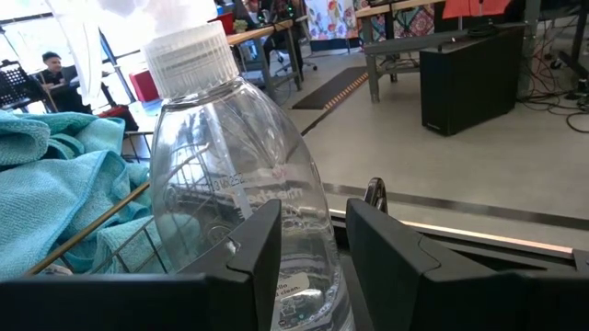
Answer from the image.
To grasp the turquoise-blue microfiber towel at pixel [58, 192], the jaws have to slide left.
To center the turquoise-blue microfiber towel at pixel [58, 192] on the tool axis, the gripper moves 20 cm to the left and 5 cm down.
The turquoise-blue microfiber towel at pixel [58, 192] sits 23 cm from the camera.
